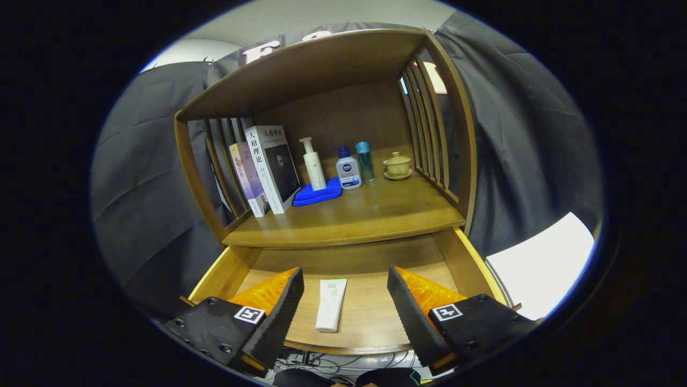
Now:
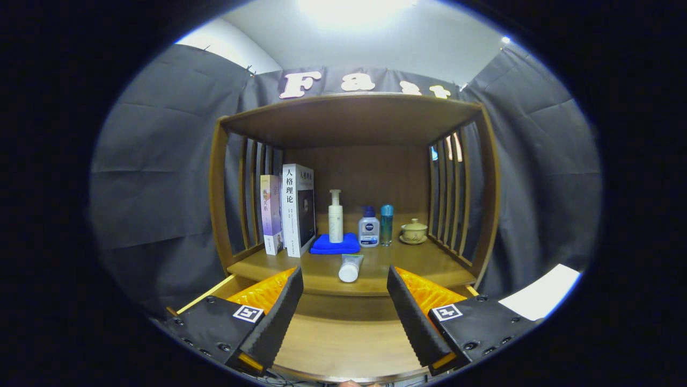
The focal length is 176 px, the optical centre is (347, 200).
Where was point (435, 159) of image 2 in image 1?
[405, 90]
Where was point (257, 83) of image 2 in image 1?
[218, 68]
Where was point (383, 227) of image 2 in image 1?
[362, 166]
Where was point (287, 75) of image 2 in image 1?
[245, 52]
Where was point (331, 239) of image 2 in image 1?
[314, 188]
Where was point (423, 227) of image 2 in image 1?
[405, 159]
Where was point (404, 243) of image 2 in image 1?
[390, 180]
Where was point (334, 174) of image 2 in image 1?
[306, 125]
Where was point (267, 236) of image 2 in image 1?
[251, 200]
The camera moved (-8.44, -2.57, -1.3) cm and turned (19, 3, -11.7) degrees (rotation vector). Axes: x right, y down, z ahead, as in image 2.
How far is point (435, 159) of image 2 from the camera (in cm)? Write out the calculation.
Same point in image 1: (405, 90)
Lens distortion: too large to triangulate
Depth ≈ 52.0 cm
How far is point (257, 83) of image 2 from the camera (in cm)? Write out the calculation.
Same point in image 1: (218, 68)
Lens distortion: too large to triangulate
Depth ≈ 91.6 cm
